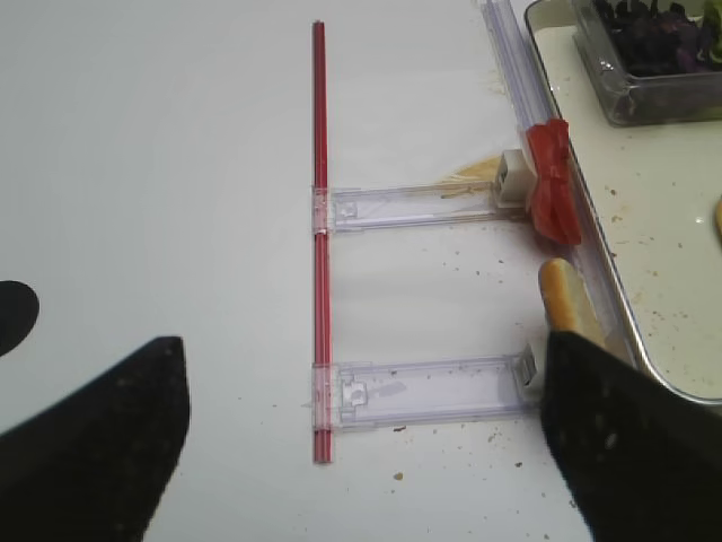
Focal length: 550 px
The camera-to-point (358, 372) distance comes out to 330 mm.
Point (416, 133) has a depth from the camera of 440 mm.
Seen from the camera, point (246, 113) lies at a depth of 454 mm.
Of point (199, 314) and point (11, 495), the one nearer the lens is point (11, 495).
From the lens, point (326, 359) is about 335 mm away.
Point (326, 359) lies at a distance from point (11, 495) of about 276 mm.
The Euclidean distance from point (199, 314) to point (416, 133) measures 216 mm.
